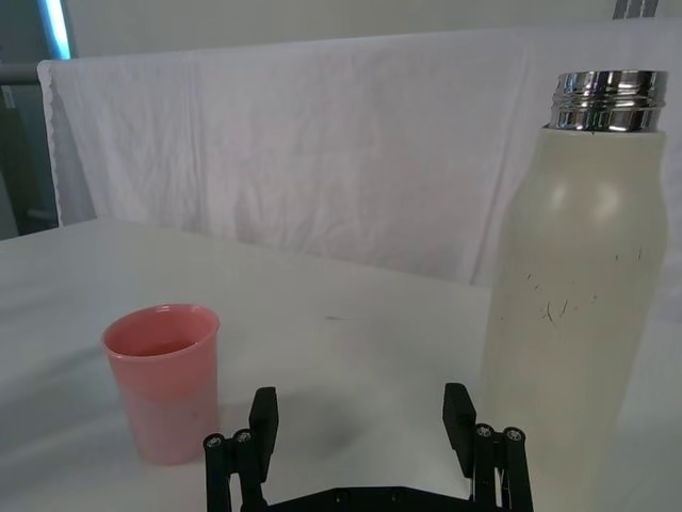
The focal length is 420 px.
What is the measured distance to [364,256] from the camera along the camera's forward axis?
2.180 ft

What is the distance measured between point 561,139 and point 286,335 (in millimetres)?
310

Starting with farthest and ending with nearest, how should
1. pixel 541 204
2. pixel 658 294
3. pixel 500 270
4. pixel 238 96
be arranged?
pixel 238 96 > pixel 658 294 > pixel 500 270 > pixel 541 204

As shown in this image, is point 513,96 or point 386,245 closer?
point 513,96

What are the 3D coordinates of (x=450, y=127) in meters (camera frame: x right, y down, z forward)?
(0.138, -0.177, 0.548)

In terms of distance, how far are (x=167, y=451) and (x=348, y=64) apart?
0.53 meters

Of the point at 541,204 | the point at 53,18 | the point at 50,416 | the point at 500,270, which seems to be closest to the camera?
the point at 541,204

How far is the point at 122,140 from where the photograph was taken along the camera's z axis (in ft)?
2.77

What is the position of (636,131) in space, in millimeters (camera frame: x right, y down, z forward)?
(111, -50, 158)

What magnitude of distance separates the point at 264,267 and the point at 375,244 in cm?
17.4

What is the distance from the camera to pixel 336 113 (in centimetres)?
61.8

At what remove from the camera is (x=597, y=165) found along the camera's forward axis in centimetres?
16.1

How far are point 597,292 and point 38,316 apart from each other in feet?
1.69

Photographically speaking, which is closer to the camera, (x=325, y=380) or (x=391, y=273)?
(x=325, y=380)

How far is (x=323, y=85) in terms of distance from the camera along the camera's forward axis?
2.024 ft

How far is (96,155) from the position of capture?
891mm

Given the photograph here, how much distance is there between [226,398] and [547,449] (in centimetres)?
22.5

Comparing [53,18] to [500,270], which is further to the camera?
[53,18]

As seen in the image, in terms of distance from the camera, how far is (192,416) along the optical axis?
0.825 ft

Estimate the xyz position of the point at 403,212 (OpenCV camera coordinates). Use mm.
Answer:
(85, -73, 613)

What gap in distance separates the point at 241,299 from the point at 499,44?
0.43 metres

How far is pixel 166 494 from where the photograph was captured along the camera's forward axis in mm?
239

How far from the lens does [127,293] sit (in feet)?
1.65
